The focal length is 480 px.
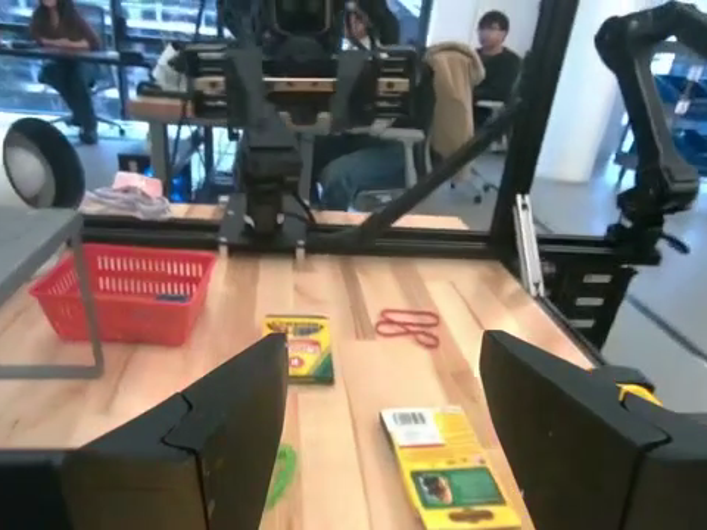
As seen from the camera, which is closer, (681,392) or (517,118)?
(517,118)

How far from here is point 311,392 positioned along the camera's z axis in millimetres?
431

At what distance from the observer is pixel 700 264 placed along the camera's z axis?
3.216 metres

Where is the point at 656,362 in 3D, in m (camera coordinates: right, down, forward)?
(1.331, 0.431, 2.093)

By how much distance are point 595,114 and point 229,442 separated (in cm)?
442.2

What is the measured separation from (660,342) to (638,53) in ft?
6.532

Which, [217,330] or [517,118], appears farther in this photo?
[517,118]

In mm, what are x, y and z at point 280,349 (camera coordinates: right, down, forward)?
(-15, 17, 95)

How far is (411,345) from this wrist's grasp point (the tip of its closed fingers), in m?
0.413

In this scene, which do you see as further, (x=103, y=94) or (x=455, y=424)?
(x=103, y=94)

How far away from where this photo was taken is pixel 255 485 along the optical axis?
0.079 meters

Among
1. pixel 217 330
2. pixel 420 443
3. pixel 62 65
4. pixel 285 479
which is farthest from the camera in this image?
pixel 62 65

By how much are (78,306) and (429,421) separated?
332 mm

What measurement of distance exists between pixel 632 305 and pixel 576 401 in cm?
293.5

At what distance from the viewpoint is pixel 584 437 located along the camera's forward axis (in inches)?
2.74

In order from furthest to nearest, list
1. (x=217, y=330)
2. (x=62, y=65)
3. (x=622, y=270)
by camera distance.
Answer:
(x=62, y=65), (x=622, y=270), (x=217, y=330)

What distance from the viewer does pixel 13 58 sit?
350.8 centimetres

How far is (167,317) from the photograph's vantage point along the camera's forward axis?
44.6 cm

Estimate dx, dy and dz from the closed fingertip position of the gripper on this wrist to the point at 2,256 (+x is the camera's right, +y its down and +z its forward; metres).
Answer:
(-0.221, -0.025, 0.173)

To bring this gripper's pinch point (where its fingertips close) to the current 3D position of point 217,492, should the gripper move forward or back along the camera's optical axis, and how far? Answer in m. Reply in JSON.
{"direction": "back", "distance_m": 0.047}

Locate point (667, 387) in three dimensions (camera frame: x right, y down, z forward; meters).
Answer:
(1.286, 0.503, 1.945)

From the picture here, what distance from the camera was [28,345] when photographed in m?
0.449

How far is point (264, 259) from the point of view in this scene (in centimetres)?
66.5

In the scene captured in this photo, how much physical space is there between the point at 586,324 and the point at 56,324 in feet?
2.513

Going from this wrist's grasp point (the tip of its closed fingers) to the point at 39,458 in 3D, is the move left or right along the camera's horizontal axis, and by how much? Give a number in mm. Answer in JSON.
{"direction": "left", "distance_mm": 32}

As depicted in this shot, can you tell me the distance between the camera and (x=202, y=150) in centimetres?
283.4

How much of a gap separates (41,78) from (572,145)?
4221mm
